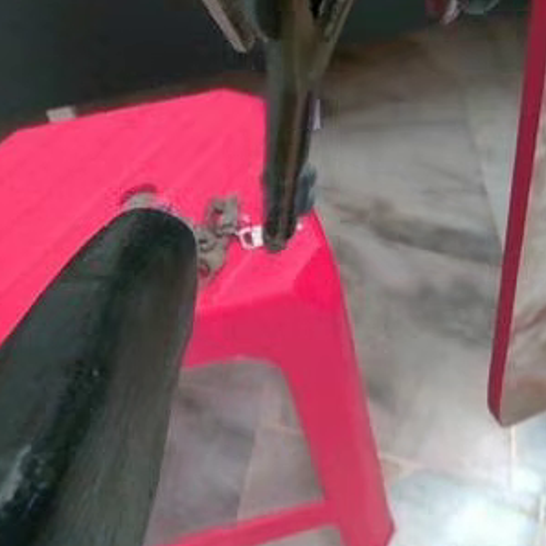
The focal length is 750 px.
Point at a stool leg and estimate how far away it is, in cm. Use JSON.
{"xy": [326, 386], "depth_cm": 56.0}
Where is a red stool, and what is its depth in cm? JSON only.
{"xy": [52, 181], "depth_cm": 64.8}
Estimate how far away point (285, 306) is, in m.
0.51
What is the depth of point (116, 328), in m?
0.07
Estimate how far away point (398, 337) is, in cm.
106.2
